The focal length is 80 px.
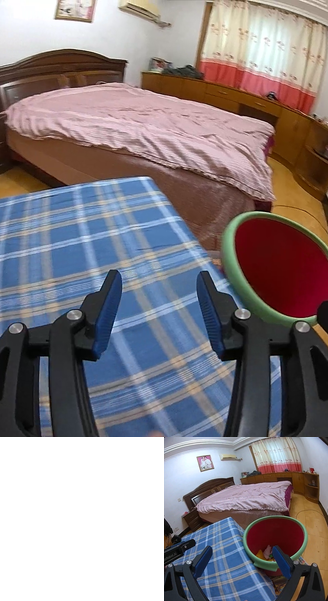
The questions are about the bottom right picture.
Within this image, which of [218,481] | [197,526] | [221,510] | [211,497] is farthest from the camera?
[218,481]

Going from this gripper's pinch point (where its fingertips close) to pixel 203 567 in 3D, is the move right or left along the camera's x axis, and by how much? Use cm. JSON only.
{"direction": "left", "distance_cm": 4.7}

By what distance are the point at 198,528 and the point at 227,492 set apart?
127.3 cm

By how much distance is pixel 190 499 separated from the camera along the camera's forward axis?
5.727ft

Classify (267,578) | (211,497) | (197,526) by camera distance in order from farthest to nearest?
1. (211,497)
2. (197,526)
3. (267,578)

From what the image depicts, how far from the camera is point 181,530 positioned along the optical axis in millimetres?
1626

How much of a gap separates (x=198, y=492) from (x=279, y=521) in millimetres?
2374

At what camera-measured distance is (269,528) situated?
0.378m

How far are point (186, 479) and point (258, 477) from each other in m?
2.621

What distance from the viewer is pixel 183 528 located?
1666mm

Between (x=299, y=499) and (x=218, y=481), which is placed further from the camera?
(x=218, y=481)

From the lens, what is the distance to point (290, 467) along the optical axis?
2050 millimetres

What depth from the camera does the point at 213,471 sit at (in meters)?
2.216

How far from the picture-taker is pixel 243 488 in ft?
6.279

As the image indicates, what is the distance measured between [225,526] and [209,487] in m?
2.304

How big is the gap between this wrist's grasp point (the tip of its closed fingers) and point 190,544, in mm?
121

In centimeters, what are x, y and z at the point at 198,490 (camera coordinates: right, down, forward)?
(-140.8, -88.0, 191.6)

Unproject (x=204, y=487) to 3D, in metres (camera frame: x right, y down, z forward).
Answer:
(-1.277, -1.042, 2.061)

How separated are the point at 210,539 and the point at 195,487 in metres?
2.264

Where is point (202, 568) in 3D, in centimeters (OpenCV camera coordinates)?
(-5.3, 6.0, 6.9)

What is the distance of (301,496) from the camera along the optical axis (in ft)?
6.353

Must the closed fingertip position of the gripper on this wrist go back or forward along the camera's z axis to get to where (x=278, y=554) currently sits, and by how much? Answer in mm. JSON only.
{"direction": "back", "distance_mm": 38}

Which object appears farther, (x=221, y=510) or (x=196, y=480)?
(x=196, y=480)

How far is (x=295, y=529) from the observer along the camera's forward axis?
28.9 cm

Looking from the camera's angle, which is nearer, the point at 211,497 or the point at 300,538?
the point at 300,538

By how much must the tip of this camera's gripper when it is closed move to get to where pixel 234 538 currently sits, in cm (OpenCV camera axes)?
(-4.6, 4.0, 20.1)

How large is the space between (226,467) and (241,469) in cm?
93.6
